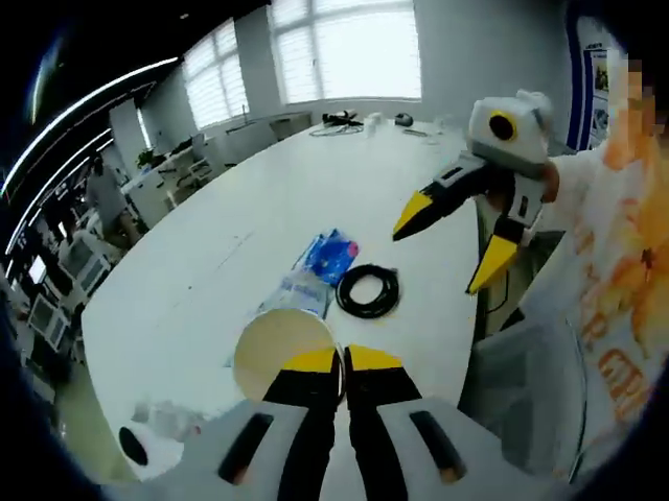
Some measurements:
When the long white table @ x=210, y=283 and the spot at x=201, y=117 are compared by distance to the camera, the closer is the long white table @ x=210, y=283.
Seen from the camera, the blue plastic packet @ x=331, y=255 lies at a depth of 18.4 inches.
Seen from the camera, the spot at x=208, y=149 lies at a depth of 96.1 inches.
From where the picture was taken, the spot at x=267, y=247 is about 20.8 inches away.
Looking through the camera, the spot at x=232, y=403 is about 10.3 inches away.
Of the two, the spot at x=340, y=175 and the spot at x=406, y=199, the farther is the spot at x=340, y=175.
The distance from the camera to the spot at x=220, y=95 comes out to 103.6 inches.
